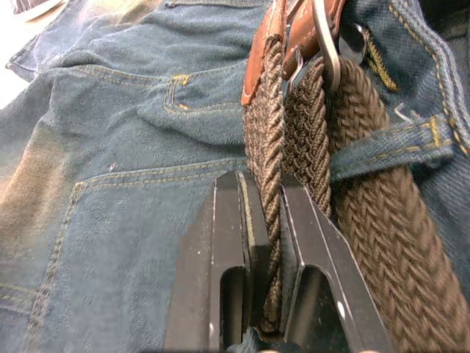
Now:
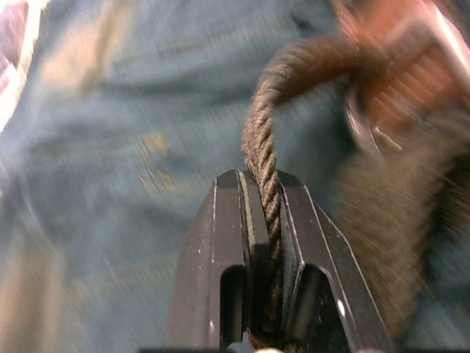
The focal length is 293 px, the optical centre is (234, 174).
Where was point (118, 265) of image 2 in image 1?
[117, 172]
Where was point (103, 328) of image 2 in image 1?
[87, 219]
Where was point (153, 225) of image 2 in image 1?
[159, 148]
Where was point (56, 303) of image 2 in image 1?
[52, 188]
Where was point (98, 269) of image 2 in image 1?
[97, 171]
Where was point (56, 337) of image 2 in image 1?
[44, 215]
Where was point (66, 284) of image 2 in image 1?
[65, 175]
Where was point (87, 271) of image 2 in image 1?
[88, 170]
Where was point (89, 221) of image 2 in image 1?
[103, 129]
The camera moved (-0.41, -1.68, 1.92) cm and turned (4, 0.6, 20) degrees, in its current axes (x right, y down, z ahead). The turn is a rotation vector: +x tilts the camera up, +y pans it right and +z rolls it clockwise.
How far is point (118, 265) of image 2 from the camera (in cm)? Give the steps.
Same point in image 1: (117, 172)
Lens distortion: small
Without the rotation = (117, 172) rotated by (-4, -0.6, -20) degrees = (123, 233)
Shift in y = 233 - 265 = -32 px
Pixels from centre = 233 - 174 = 59 px
Depth = (focal length · move down - pixels from centre · move ahead) / shift = (293 · (-1.68) - 59 · 1.92) / (-32) = (-492.24 - 113.28) / (-32) = -605.52 / (-32) = 18.9 cm
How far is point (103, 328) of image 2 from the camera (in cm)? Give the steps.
Same point in image 1: (87, 219)
Lens distortion: small
Without the rotation = (87, 219) rotated by (-4, -0.6, -20) degrees = (109, 290)
Shift in y = 290 - 328 = -38 px
Pixels from centre = 290 - 174 = 116 px
Depth = (focal length · move down - pixels from centre · move ahead) / shift = (293 · (-1.68) - 116 · 1.92) / (-38) = (-492.24 - 222.72) / (-38) = -714.96 / (-38) = 18.8 cm
